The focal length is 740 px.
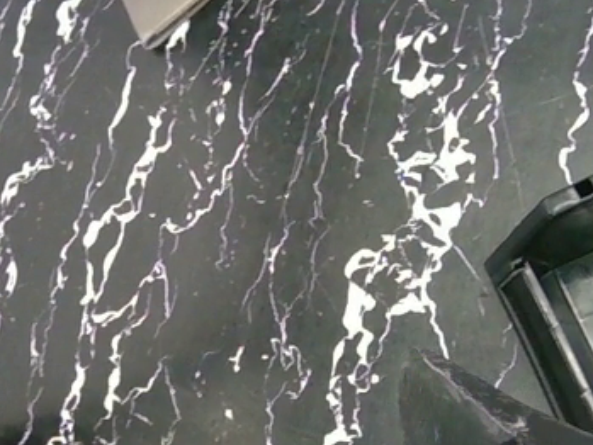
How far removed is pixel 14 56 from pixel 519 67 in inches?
16.70

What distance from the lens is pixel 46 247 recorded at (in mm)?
558

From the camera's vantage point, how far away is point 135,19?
1.802 feet

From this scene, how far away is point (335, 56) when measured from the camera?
0.474 meters

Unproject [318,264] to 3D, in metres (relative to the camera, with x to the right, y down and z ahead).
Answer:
(0.012, 0.025, 0.446)

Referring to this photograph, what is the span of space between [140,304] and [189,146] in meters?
0.115

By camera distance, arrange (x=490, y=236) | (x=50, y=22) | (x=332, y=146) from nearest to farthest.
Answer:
(x=490, y=236)
(x=332, y=146)
(x=50, y=22)

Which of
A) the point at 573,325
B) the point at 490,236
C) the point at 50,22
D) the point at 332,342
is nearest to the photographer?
the point at 573,325

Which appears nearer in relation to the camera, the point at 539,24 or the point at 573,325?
the point at 573,325

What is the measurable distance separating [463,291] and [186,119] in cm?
23.1

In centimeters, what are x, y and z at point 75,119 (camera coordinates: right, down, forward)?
(-17.5, -8.1, 57.4)

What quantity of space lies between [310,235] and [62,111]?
254mm

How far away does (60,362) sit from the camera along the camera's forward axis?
0.525 meters

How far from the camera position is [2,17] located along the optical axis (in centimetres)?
64.8

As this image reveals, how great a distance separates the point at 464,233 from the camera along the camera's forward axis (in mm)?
410

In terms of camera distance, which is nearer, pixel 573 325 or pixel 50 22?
pixel 573 325

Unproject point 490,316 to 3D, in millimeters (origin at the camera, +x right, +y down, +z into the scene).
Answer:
(100, 50, 393)

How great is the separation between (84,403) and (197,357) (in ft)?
0.338

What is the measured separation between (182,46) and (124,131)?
0.075 m

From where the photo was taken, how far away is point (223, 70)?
0.514 meters

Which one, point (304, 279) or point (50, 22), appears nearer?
point (304, 279)

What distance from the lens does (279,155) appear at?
47.7cm

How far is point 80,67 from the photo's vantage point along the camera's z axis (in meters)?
0.584
